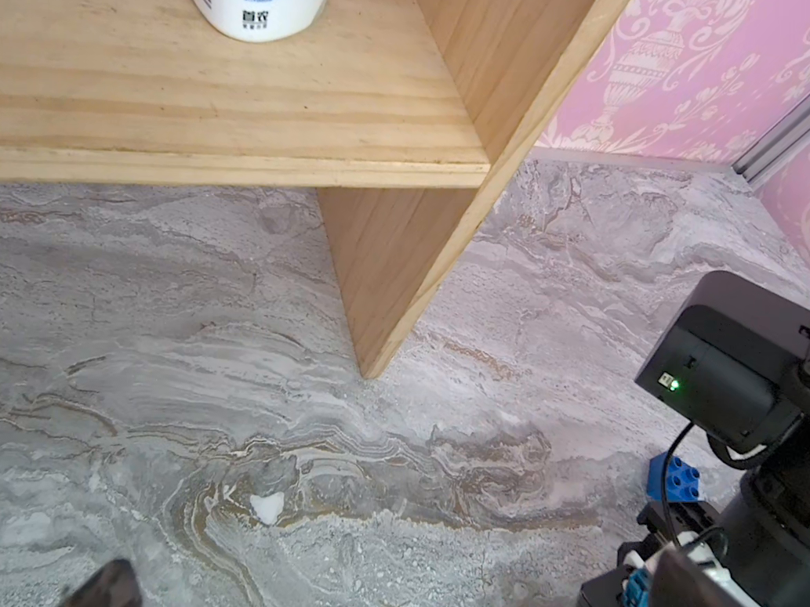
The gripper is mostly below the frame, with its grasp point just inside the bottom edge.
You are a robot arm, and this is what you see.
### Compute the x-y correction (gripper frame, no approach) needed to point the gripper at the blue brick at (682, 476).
Right by 23.1 cm; down by 23.8 cm.

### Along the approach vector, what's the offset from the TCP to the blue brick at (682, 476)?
25.2 cm.

